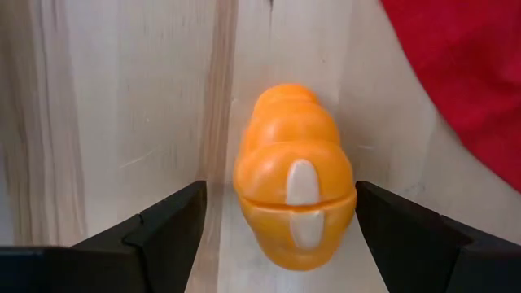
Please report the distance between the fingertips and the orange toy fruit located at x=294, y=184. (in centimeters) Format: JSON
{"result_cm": 3.3}
